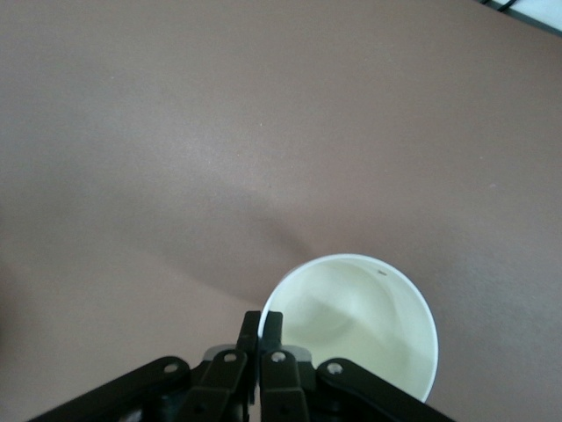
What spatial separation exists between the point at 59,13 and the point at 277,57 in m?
0.177

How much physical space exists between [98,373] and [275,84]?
268 millimetres

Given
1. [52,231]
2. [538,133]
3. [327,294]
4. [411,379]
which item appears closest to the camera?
[411,379]

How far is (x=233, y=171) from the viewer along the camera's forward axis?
0.261 metres

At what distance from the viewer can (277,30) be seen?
256mm

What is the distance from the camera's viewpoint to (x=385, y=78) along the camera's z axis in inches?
9.92

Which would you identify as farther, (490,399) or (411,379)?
(490,399)

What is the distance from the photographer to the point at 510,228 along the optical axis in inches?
9.82

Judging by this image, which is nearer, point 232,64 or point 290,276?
point 290,276

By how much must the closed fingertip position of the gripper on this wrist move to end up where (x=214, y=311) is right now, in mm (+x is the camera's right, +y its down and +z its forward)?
(-44, 13, 101)

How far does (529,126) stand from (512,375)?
0.185m

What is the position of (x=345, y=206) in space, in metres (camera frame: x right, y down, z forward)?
(0.046, -0.006, 0.256)

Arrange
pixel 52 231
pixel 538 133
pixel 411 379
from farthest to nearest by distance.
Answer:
pixel 52 231
pixel 538 133
pixel 411 379

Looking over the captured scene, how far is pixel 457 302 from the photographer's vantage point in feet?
0.831

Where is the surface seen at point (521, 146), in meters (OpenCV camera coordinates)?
(0.174, -0.050, 0.247)

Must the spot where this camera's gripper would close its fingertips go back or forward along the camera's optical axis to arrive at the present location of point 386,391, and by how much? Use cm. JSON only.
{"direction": "back", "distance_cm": 6.6}

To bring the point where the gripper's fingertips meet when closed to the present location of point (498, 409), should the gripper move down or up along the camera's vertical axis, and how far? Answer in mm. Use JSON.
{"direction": "down", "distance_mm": 84}

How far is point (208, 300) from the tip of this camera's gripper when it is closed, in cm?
11.2

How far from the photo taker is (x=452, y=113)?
0.250 m

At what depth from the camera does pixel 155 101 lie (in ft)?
0.863

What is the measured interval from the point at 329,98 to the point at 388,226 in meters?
0.105

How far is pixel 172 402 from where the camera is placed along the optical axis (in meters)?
0.108

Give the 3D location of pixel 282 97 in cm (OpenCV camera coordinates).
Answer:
(-0.1, -8.9, 25.7)

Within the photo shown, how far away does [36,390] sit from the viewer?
276 mm

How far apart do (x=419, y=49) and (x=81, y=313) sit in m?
0.332

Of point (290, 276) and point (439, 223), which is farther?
point (439, 223)

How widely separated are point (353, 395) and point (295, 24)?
0.251 meters
